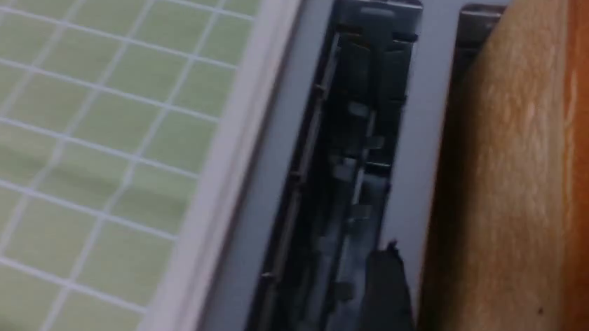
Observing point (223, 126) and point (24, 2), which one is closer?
point (223, 126)

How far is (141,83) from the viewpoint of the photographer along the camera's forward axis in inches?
16.23

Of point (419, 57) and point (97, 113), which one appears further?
point (97, 113)

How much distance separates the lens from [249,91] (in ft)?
0.68

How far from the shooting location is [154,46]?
427 millimetres

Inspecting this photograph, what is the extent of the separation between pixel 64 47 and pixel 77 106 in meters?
0.05

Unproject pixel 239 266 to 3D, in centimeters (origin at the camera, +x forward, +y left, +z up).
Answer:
(17.9, 1.5, -2.8)

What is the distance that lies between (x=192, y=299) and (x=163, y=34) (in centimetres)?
29.4

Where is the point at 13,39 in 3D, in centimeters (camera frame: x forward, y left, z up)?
(44.4, 19.6, 8.8)

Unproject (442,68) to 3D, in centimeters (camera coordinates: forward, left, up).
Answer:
(20.4, -4.8, 3.1)

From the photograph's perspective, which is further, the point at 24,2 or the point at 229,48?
the point at 24,2

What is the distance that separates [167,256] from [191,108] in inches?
3.85

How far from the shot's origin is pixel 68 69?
1.396ft

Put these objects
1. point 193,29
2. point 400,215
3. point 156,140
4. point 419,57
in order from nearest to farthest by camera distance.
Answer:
point 400,215 < point 419,57 < point 156,140 < point 193,29

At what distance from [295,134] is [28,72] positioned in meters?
0.29

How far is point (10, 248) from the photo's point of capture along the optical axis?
366mm

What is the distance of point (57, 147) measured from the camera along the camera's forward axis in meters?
0.40

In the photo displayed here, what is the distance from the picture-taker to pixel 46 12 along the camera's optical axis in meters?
0.45

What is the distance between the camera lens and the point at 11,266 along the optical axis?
0.36 meters

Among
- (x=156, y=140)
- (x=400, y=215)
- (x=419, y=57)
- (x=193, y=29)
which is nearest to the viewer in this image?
(x=400, y=215)

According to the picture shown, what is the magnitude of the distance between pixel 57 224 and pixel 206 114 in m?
0.11

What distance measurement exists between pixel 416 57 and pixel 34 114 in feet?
0.95

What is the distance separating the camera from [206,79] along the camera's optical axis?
409 mm
